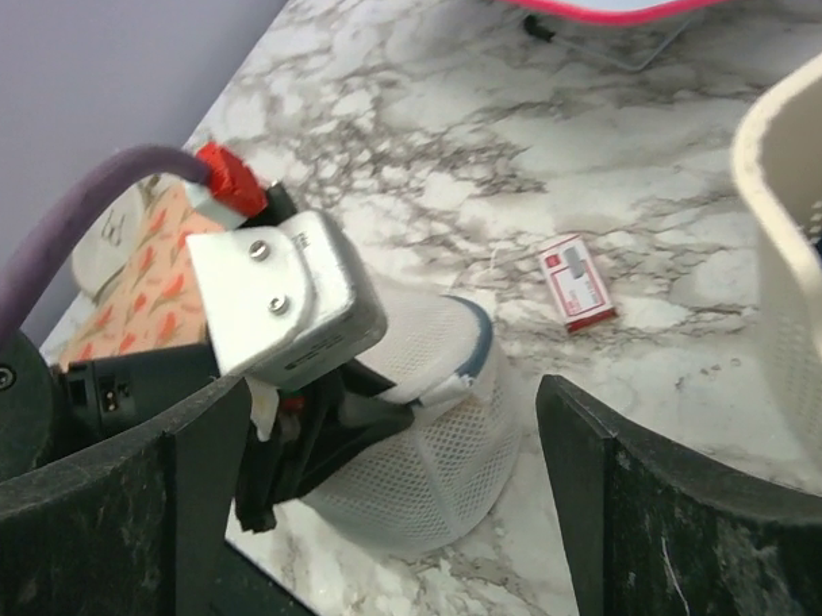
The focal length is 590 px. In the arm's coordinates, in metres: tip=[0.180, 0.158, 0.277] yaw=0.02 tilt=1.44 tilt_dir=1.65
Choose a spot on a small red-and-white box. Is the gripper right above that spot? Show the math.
Small red-and-white box: at (586, 303)
Spot straight below the gripper: (593, 549)
Offset right in the picture ≈ 0.025 m
Offset up in the picture ≈ 0.161 m
Picture right, in the arm's axes = (cos(yaw), sin(yaw)) = (cos(0.02), sin(0.02)) = (1.000, 0.020)
Picture up, in the arm's axes = (-sin(yaw), cos(yaw)) = (-0.020, 1.000)
Move = offset right × picture right + offset up × picture up = 0.025 × (1.000, 0.020) + 0.161 × (-0.020, 1.000) = (0.022, 0.162) m
Target = tip + move = (0.180, 0.158) + (0.022, 0.162) = (0.202, 0.320) m
Length of the move = √(0.022² + 0.162²) = 0.163 m
Lined up (within 0.02 m)? 0.163 ≥ 0.02, so no
